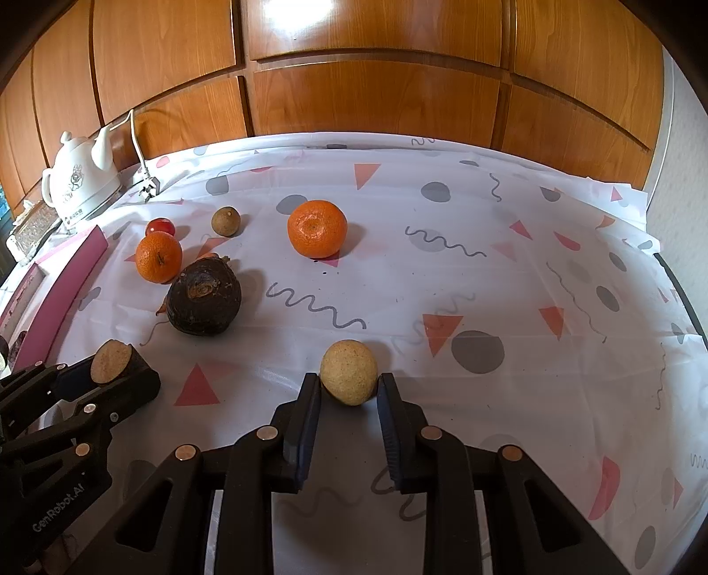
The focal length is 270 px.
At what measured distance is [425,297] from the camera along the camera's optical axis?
0.161m

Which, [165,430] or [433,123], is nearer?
[165,430]

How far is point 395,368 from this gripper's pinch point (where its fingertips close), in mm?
23

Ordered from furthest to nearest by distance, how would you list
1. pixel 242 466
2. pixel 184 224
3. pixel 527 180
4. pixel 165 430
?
1. pixel 527 180
2. pixel 184 224
3. pixel 165 430
4. pixel 242 466

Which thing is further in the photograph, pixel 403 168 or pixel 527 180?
pixel 527 180

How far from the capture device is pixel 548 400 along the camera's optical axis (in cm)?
10.9

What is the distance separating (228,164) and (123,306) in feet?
0.907

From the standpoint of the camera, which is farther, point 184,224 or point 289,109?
point 289,109

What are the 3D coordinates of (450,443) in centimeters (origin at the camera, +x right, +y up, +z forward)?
(3.1, -4.1, 7.1)

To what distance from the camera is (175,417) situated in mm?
108

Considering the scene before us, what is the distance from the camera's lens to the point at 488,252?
7.51 inches

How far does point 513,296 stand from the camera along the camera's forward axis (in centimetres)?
16.0

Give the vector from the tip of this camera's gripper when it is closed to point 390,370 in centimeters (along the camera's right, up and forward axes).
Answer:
(2.0, 0.6, 0.0)

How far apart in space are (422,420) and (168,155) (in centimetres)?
52.2

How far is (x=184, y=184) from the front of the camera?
306 millimetres

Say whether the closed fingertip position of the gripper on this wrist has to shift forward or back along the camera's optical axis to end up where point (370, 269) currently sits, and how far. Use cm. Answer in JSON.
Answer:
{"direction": "forward", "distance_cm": 5.0}

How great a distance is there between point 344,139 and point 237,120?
0.184m

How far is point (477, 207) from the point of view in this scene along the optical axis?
23.0 cm

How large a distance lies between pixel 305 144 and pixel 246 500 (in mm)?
418

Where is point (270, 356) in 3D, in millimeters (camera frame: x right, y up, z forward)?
(-40, -25, 135)

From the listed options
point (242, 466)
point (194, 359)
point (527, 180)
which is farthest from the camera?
point (527, 180)

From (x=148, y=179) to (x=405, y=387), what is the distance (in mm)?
425

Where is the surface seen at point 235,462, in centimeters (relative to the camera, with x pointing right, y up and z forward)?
(-3.1, -4.3, 6.3)

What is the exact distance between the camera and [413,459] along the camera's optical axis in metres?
0.069

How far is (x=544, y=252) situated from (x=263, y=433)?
0.250 metres

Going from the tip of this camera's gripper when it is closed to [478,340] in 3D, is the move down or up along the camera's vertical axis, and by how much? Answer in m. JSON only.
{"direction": "up", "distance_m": 0.018}

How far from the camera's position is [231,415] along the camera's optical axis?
0.368ft
